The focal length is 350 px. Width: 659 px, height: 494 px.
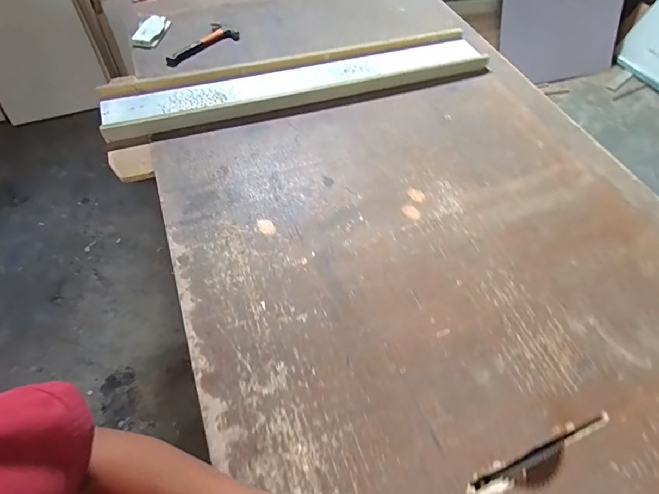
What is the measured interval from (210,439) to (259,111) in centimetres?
83.7

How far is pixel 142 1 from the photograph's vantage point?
1274mm

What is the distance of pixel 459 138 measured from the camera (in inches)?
39.55

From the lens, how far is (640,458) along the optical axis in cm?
61.5

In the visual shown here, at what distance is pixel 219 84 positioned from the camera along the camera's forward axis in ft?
3.359

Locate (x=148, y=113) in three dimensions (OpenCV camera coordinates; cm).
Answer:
(-48.4, -35.5, 94.8)

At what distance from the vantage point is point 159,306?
147.8 centimetres

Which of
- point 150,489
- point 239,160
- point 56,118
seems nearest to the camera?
point 150,489

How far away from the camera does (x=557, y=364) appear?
2.280 ft

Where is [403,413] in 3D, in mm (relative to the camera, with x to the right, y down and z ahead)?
(131, 295, 629)

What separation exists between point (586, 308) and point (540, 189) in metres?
0.314

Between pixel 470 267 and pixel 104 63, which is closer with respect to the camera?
pixel 470 267

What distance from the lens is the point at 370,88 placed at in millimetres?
1121

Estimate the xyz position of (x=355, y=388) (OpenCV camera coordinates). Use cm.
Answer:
(4.7, 25.8, 64.7)

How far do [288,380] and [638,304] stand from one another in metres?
0.767

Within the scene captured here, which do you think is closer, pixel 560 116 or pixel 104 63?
pixel 560 116

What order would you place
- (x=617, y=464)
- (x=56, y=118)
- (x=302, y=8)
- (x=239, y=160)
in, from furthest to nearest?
(x=56, y=118)
(x=302, y=8)
(x=239, y=160)
(x=617, y=464)

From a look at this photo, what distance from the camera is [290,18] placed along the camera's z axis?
1.251 metres

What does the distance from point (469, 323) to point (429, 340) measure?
0.324ft

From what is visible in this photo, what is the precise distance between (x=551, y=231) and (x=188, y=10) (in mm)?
1346

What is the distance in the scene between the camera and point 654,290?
791mm

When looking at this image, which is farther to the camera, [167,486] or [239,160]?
[239,160]

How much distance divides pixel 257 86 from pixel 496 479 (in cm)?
107.7
